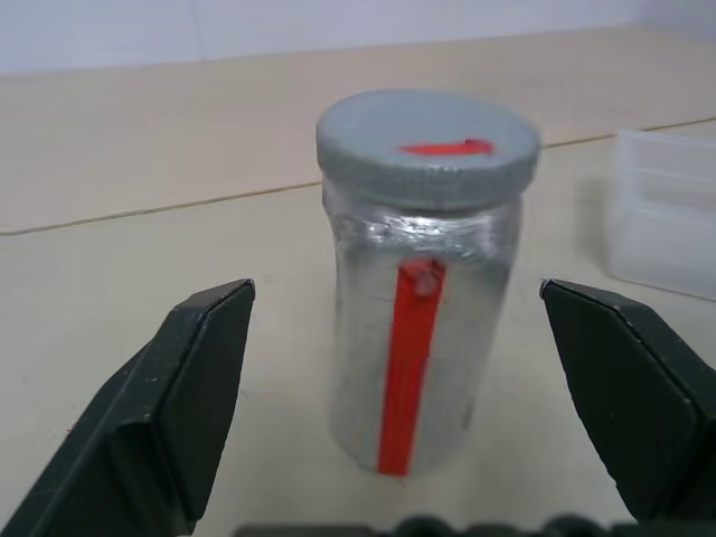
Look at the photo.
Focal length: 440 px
How far does the spot at pixel (x=363, y=471) lie from the point of view of this shot?
=> Roughly 0.139 metres.
how far is the spot at pixel (x=437, y=397) from the spot at pixel (x=498, y=134) in real life
=> ~0.072 metres
What is the depth value of the spot at pixel (x=600, y=309)?
=> Roughly 0.081 metres from the viewpoint.
The spot at pixel (x=437, y=397): less than 0.23 metres from camera? Answer yes or no.
=> yes
What's the range from the camera to the spot at pixel (x=151, y=478)?
=> It's roughly 0.061 metres from the lens.
How much is the distance from the spot at pixel (x=600, y=309) to the spot at pixel (x=446, y=109)?
=> It comes to 0.057 metres.
